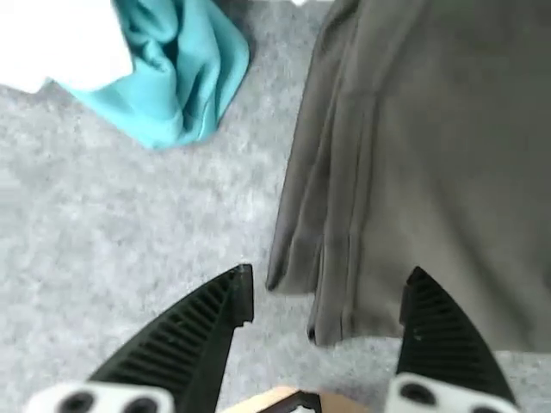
The distance from the camera to the surface at (201, 169) is 15.9 cm.
The segment joining the surface at (324, 315) and the surface at (279, 106) has a length of 10.7 cm.
The image puts the surface at (324, 315) at a depth of 19.6 cm.
In this image, the depth of the surface at (279, 106) is roughly 14.7 cm.
The depth of the surface at (292, 152) is 15.5 cm.
The range offset of the surface at (275, 273) beyond the surface at (241, 75) is 4.4 cm.
The image puts the surface at (461, 348) at a depth of 8.9 cm.
